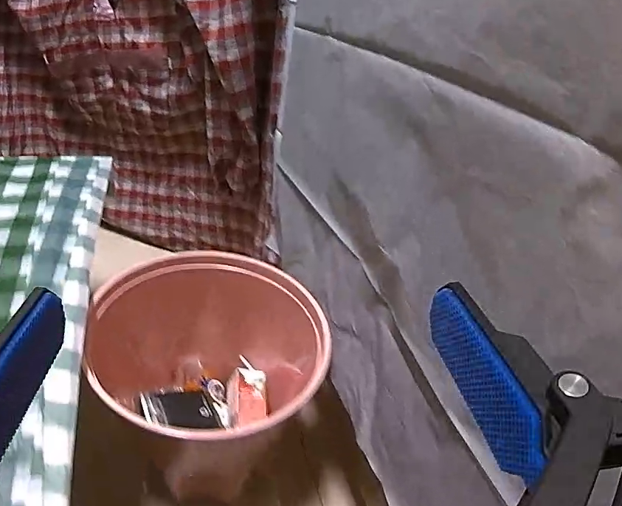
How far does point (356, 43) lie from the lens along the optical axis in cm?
38.3

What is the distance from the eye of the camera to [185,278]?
53.0 cm

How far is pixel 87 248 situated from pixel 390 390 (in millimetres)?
346

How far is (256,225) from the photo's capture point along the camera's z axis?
81.2 cm

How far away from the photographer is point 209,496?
20.04 inches

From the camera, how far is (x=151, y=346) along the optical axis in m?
0.55

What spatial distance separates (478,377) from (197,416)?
51.6 centimetres

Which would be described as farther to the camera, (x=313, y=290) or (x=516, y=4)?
(x=313, y=290)

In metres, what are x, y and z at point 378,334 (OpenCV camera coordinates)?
(0.060, 0.072, 0.393)

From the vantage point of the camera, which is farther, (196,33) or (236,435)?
(196,33)

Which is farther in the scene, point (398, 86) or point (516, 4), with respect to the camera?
point (398, 86)

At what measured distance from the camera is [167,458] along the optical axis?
38.8cm

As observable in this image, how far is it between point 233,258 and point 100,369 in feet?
0.66

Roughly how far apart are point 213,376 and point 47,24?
0.74m

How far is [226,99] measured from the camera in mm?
656

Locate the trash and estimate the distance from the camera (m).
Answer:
(209, 404), 0.571 m

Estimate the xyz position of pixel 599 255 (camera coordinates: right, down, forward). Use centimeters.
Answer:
(12.7, 0.7, 17.0)

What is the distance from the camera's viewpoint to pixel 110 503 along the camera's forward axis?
49.6cm

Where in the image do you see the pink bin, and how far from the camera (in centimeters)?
[207,341], 59.2 centimeters
